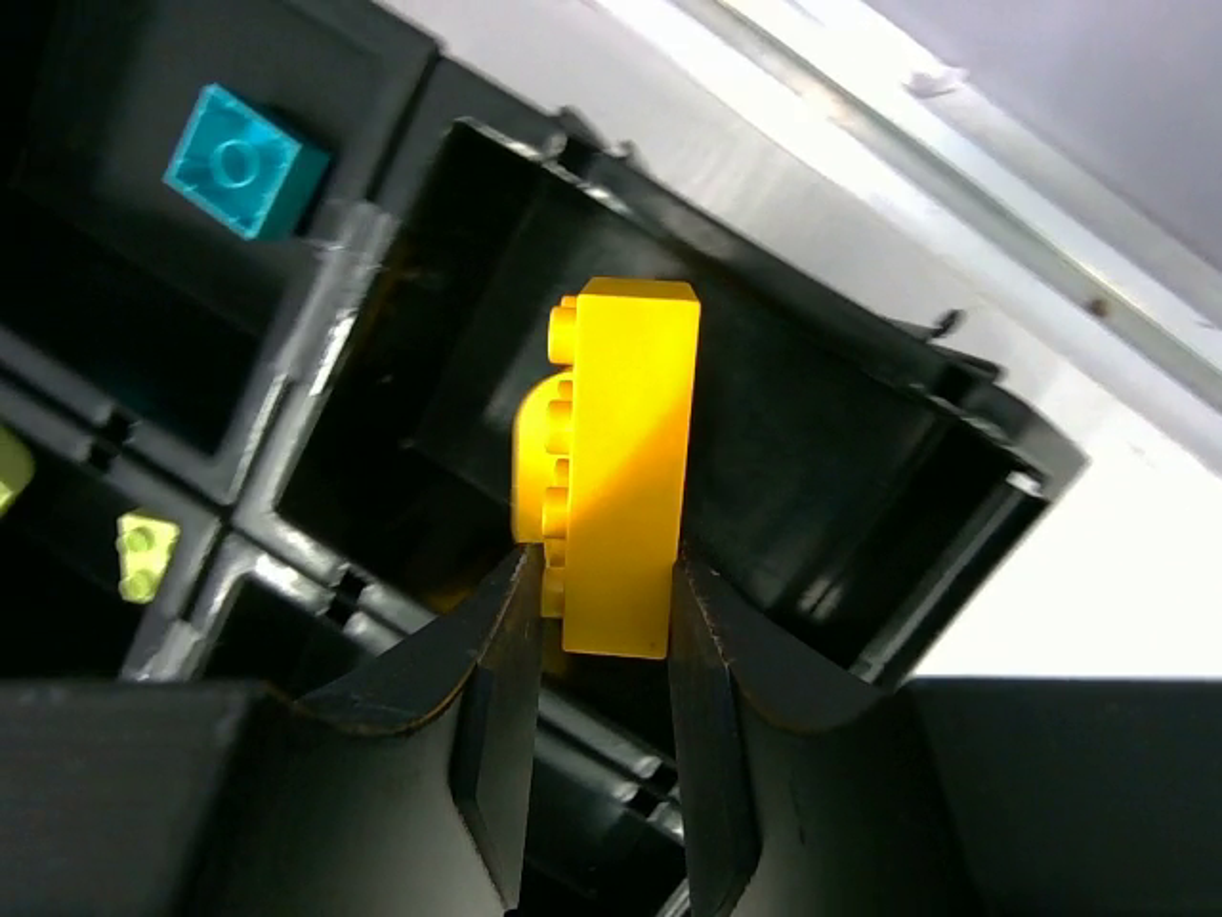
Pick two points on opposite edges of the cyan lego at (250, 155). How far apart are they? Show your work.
Actual size ~ 3.4 cm
Edges: (212, 217), (273, 120)
Size in the image = sqrt((273 - 212)**2 + (217 - 120)**2) = 115 px
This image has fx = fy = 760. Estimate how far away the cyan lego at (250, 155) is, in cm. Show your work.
Distance from the camera = focal length * actual size / size in the image = 760 * 3.4 / 115 = 22.5 cm
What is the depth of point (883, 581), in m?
0.214
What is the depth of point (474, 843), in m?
0.062
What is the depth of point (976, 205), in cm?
21.7
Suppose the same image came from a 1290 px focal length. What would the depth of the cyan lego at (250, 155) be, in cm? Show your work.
Distance from the camera = focal length * actual size / size in the image = 1290 * 3.4 / 115 = 38.1 cm
